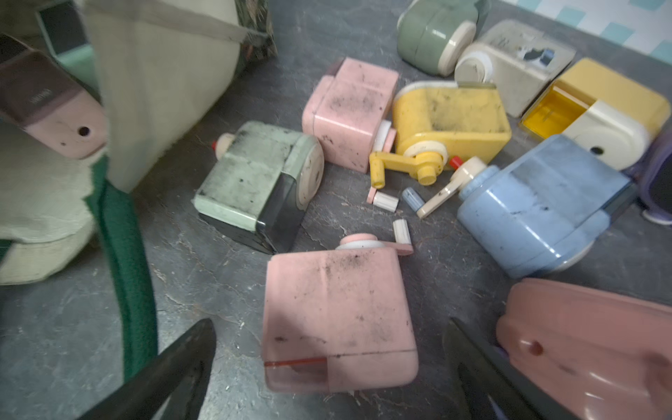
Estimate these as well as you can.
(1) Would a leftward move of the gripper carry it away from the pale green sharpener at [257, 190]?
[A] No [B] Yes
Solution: A
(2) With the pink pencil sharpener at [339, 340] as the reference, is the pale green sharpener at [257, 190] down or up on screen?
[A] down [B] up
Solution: B
